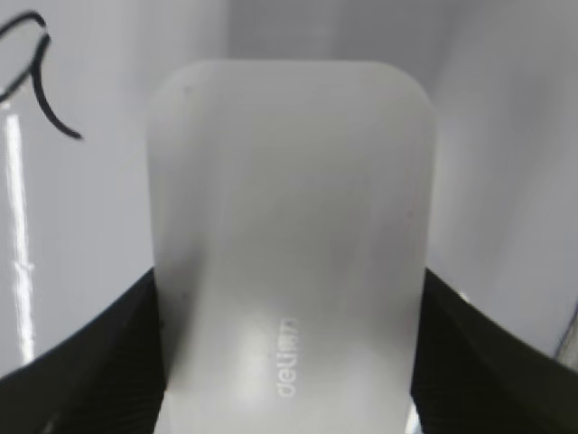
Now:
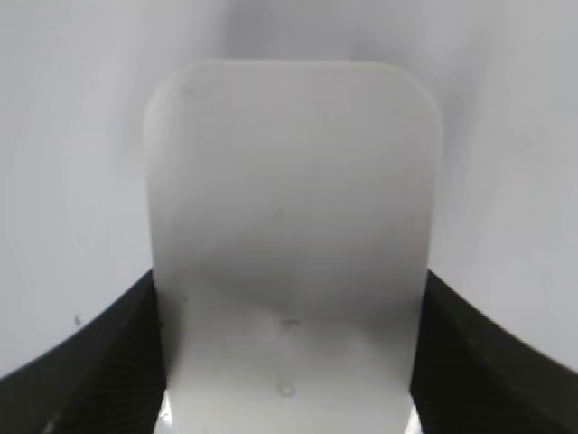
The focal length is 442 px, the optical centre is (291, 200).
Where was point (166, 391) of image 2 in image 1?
moved
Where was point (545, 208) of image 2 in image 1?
out of view
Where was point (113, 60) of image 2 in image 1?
out of view
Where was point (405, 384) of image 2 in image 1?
moved
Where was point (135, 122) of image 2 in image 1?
out of view
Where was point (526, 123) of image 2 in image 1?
out of view
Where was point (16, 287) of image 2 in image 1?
out of view
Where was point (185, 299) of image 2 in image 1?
moved
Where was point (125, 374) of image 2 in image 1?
on the gripper
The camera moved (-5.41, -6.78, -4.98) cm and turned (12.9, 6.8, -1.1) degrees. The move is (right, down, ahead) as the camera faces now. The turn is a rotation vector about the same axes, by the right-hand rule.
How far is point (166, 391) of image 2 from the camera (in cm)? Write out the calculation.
In image 1: it moved, so can't triangulate
Depth ≈ 10.7 cm
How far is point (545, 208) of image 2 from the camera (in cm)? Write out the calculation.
In image 1: out of view, so can't triangulate
Depth ≈ 22.2 cm
